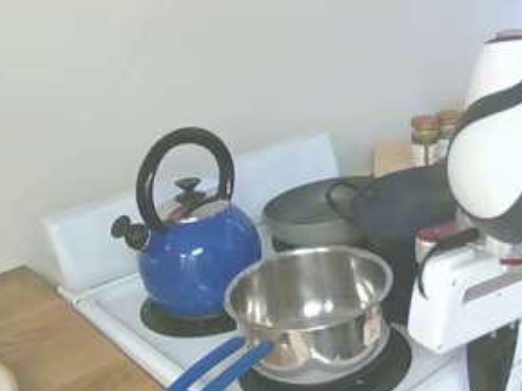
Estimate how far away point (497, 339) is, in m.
0.647
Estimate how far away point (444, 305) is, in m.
0.573
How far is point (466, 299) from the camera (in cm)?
59.4
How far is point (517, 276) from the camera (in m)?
0.634
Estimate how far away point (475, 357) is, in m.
0.656
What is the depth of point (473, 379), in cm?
66.9
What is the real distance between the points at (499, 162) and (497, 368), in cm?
28.1
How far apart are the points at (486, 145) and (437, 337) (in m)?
0.193
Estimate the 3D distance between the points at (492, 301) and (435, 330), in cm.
6.9
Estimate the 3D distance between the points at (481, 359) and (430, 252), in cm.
14.3
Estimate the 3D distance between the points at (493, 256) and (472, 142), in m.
0.167
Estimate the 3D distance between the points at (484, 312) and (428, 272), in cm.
7.6
